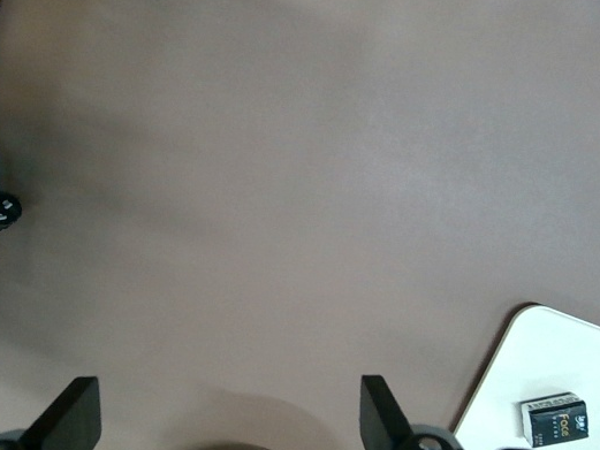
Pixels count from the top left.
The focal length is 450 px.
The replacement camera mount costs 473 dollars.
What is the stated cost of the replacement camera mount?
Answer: The replacement camera mount costs 473 dollars.
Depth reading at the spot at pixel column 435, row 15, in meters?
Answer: 0.481 meters
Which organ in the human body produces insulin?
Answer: The pancreas
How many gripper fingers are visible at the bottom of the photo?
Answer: Two gripper fingers are visible.
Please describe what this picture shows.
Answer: The picture shows a plain greyish surface seen from above, with two dark gripper fingers at the bottom edge, a white panel with a rounded corner at the lower right bearing a small dark box, and part of a round black object at the left edge.
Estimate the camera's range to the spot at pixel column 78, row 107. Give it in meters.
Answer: 0.495 meters
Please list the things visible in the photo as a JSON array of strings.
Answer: ["greyish surface", "two dark gripper fingers", "white panel with a rounded corner", "small dark box with printed lettering", "partly visible round black object"]
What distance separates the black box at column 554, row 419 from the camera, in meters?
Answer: 0.533 meters
